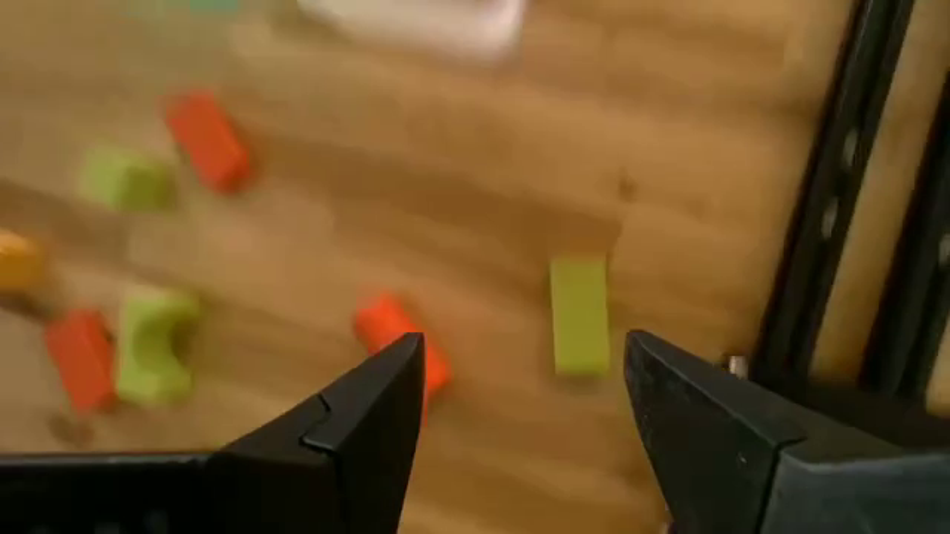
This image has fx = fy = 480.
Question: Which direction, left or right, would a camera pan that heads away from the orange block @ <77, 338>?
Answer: right

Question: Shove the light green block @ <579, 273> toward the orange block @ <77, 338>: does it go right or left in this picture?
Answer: left

